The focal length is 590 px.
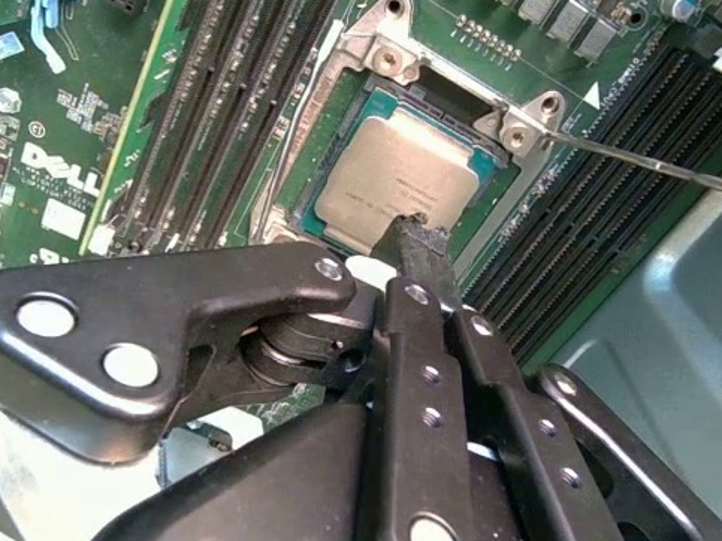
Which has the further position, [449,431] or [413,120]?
[413,120]

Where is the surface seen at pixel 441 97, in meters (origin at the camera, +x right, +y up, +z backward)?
(0.025, 0.053, -0.182)

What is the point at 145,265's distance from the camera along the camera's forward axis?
8.7 centimetres

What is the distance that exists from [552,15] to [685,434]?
12.4 cm

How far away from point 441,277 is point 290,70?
0.082 meters

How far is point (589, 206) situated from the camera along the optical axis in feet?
0.645

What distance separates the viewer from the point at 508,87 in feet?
0.595

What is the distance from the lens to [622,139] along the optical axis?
187mm

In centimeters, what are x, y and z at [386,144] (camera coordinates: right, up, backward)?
(0.8, 3.9, -18.3)

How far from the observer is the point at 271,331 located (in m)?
0.107

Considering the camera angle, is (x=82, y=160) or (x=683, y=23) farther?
(x=82, y=160)

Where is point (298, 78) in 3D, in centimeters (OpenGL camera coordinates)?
(-1.9, 5.8, -18.1)

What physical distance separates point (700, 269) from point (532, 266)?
0.053m

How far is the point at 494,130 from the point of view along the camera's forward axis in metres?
0.186

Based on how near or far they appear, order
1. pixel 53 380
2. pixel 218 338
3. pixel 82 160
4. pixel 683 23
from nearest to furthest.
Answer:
pixel 53 380 → pixel 218 338 → pixel 683 23 → pixel 82 160

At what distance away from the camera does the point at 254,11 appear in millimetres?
170

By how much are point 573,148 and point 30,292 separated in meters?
0.167

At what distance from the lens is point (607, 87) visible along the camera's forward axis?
0.181m

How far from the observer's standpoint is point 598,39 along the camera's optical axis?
0.551 ft

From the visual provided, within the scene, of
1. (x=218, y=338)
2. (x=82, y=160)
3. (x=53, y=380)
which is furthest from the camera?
(x=82, y=160)

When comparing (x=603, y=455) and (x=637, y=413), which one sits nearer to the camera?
(x=603, y=455)

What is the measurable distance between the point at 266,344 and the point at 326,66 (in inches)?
4.05

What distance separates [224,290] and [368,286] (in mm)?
41
